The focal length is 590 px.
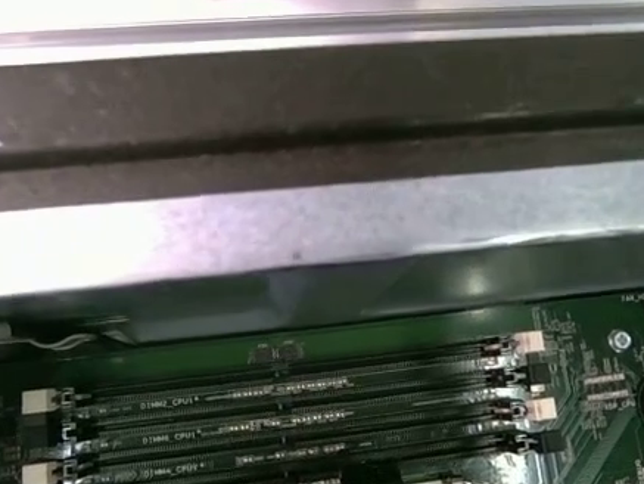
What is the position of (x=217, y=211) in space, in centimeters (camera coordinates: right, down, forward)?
(-0.8, -0.2, 4.7)

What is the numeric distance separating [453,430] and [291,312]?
0.228 ft

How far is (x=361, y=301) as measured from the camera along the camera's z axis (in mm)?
160

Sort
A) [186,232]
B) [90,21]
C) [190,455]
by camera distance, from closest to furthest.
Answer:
[186,232] → [190,455] → [90,21]

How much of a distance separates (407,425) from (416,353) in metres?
0.023

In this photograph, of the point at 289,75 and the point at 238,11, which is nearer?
the point at 289,75

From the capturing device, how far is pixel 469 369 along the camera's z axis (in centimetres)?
19.1

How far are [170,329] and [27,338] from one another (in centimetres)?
3.8

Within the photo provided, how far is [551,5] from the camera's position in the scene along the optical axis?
0.827 ft

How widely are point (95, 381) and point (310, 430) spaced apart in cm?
6.9

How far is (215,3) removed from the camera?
0.790 ft

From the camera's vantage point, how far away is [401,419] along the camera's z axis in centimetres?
18.6

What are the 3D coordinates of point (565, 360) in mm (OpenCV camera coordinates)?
(83, 41, 196)

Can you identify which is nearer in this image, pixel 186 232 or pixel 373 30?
pixel 186 232

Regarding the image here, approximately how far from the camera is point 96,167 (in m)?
0.047

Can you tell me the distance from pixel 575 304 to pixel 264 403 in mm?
112

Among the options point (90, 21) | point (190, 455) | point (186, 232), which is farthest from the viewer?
point (90, 21)

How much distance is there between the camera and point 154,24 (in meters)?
0.237

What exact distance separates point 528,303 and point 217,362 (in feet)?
0.346

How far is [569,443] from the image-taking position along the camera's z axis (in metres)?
0.190

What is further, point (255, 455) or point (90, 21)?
point (90, 21)

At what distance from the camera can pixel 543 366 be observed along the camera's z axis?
0.178m

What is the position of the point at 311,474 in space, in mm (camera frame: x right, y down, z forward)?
(-3, 73, 180)
